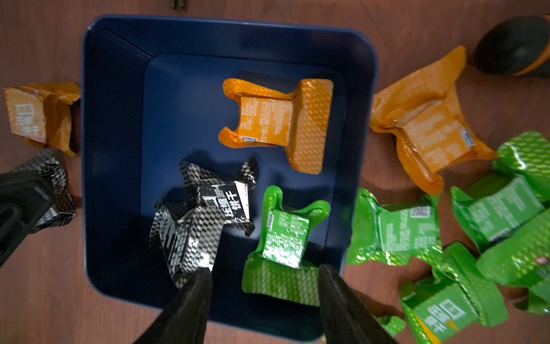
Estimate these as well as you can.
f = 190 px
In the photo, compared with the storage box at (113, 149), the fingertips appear lower.
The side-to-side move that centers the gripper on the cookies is 0.5 cm to the right.
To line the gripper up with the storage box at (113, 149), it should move 12.9 cm to the left and 3.1 cm up.
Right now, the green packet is 6.6 cm from the gripper tips.
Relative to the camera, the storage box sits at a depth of 15.9 cm.
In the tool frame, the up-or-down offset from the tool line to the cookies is 5.3 cm up.
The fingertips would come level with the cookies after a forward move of 9.1 cm.
